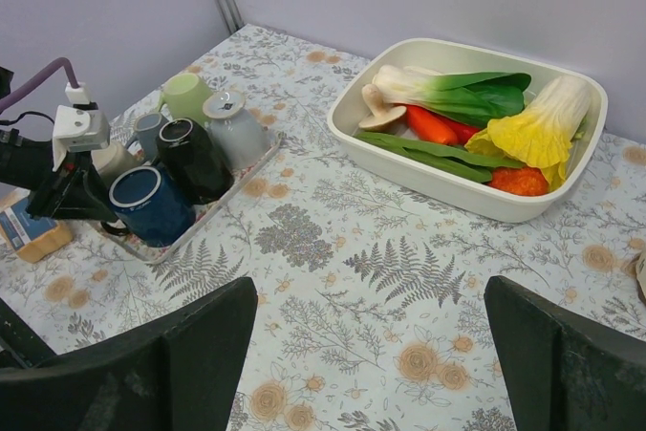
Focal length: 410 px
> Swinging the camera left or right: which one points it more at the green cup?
left
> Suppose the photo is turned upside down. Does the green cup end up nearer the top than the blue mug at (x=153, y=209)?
no
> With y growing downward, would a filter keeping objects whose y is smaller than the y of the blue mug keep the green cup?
yes
